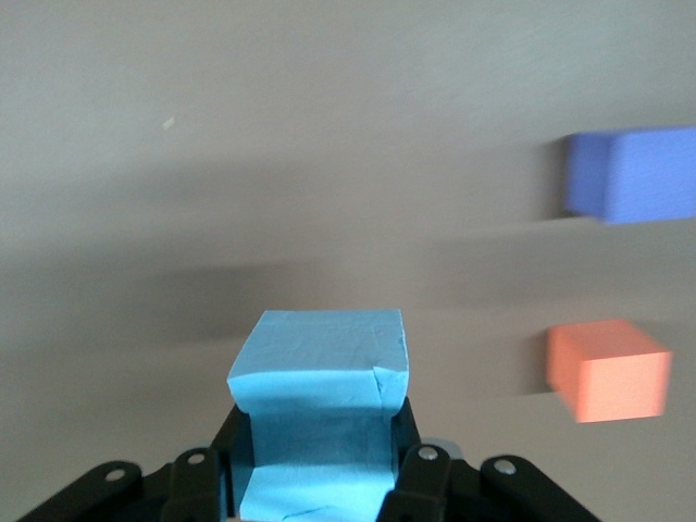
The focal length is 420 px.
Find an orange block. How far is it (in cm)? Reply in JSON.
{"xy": [607, 370], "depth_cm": 32.6}
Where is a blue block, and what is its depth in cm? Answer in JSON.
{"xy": [321, 375], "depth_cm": 13.0}
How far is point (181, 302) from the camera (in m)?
0.37
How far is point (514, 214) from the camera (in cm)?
34.3
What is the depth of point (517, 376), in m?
0.40
